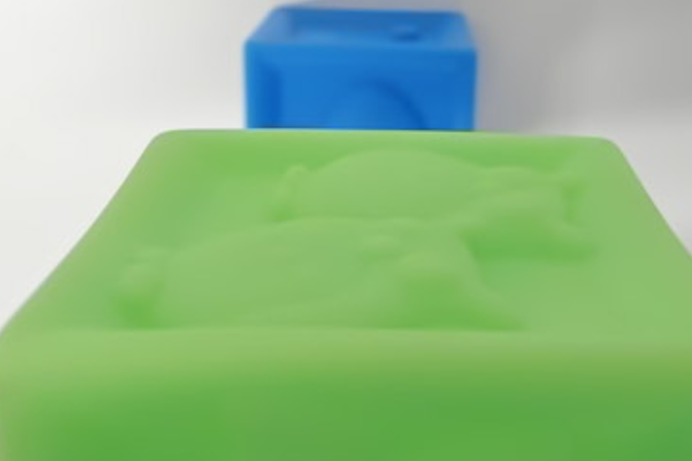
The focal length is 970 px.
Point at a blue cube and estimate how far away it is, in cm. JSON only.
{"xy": [325, 67], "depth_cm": 22.3}
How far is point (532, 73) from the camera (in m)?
0.27
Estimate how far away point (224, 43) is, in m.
0.27
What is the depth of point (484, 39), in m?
0.27
